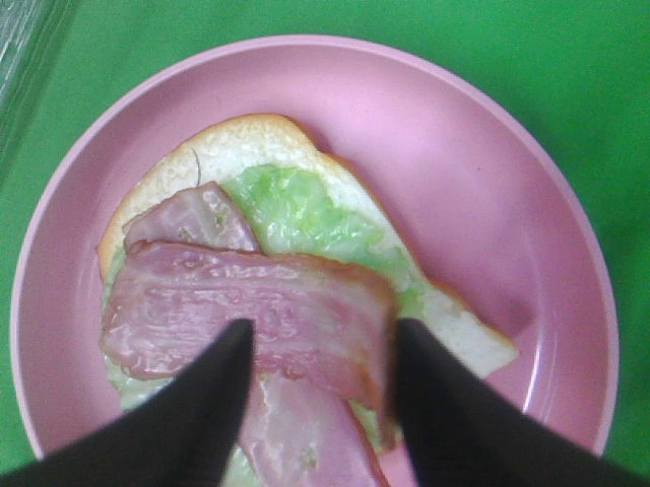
Report the depth value at the white bread slice at <234, 138>. Answer in centimetres. Just the number. Answer: 17.9
